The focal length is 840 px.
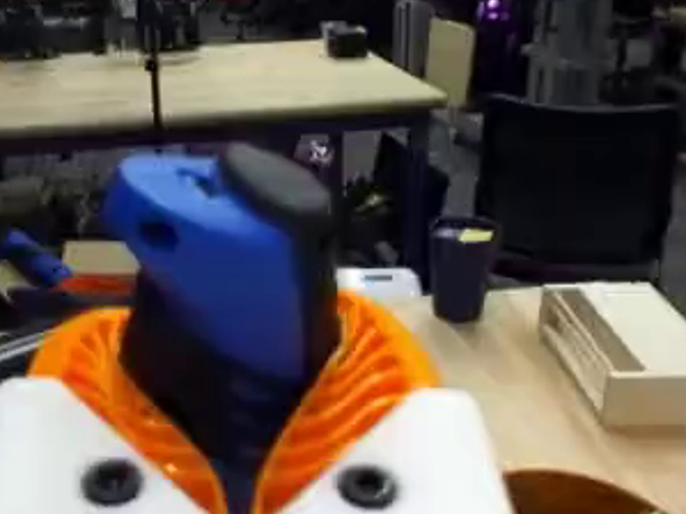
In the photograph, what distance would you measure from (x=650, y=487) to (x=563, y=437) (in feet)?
0.28

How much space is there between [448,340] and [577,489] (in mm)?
392

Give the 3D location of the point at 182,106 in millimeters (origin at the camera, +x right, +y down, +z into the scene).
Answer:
(-451, -422, 2314)

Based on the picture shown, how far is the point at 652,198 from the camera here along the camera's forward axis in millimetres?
2090

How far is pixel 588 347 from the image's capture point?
34.19 inches

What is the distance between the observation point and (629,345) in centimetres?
85.7

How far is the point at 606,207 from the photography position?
2.11 meters

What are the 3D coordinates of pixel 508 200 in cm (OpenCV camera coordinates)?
(39.4, -13.7, 213.0)

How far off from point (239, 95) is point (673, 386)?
183.1cm

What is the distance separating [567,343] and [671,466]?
17.7cm

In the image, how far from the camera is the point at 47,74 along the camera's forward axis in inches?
113.63

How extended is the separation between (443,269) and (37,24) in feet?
8.50

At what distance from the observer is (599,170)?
2073 mm

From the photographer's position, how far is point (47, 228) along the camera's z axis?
97.31 inches

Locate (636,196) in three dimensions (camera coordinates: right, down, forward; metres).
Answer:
(0.677, -0.143, 2.089)

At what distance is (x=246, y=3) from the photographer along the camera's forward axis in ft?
17.81

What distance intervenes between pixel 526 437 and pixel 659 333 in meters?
0.19

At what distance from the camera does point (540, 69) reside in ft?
13.36
